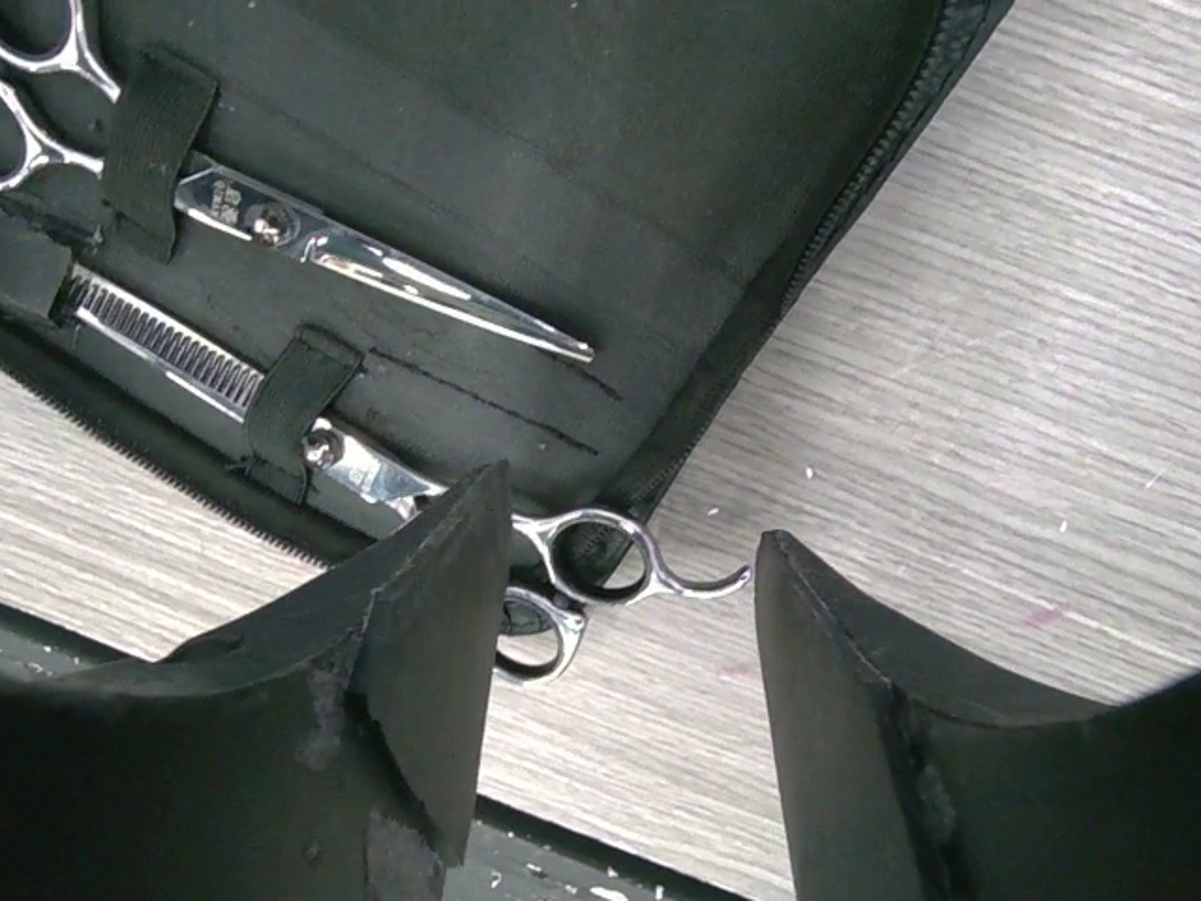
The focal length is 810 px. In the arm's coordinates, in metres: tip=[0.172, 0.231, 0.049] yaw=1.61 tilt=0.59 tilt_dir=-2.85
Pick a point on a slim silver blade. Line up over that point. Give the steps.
Slim silver blade: pixel (152, 336)
Going straight down, the gripper lands at: (649, 488)
Error right in the image ≈ -0.116 m
Error up in the image ≈ 0.032 m
Image right, in the arm's axes = (cos(yaw), sin(yaw)) = (cos(1.61), sin(1.61)) = (-0.039, 0.999)
Image up, in the arm's axes = (-sin(yaw), cos(yaw)) = (-0.999, -0.039)
Move = error right · image right + error up · image up = -0.116 · (-0.039, 0.999) + 0.032 · (-0.999, -0.039) = (-0.027, -0.117) m
Target = tip + move = (0.172, 0.231) + (-0.027, -0.117) = (0.145, 0.114) m
Distance to move = √((-0.027)² + (-0.117)²) = 0.120 m
Lined up already (within 0.02 m)? 0.120 ≥ 0.02, so no
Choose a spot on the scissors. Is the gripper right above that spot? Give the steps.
Scissors: pixel (235, 205)
Going straight down, the gripper lands at: (649, 488)
Error right in the image ≈ -0.088 m
Error up in the image ≈ 0.059 m
Image right, in the arm's axes = (cos(yaw), sin(yaw)) = (cos(1.61), sin(1.61)) = (-0.039, 0.999)
Image up, in the arm's axes = (-sin(yaw), cos(yaw)) = (-0.999, -0.039)
Move = error right · image right + error up · image up = -0.088 · (-0.039, 0.999) + 0.059 · (-0.999, -0.039) = (-0.056, -0.090) m
Target = tip + move = (0.172, 0.231) + (-0.056, -0.090) = (0.116, 0.141) m
Distance to move = √((-0.056)² + (-0.090)²) = 0.106 m
Lined up (within 0.02 m)? 0.106 ≥ 0.02, so no
